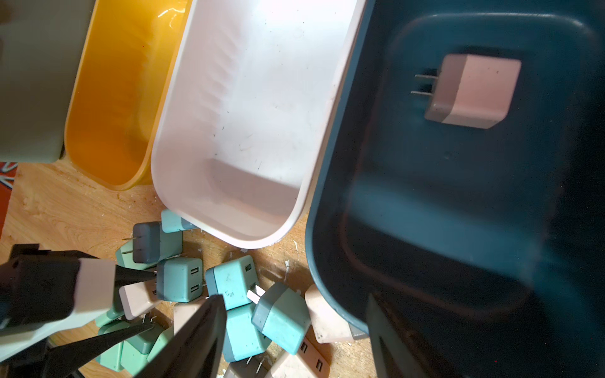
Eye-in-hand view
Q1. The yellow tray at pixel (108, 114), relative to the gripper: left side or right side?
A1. Hmm, left.

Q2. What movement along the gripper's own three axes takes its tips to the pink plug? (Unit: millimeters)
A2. Travel 122 millimeters right, 77 millimeters up and 99 millimeters forward.

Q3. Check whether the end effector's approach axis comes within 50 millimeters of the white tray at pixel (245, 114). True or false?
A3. false

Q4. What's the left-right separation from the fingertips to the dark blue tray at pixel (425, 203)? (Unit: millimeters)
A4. Around 107 millimeters right.

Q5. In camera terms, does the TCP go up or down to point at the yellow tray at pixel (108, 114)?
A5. Up in the wrist-cam view.

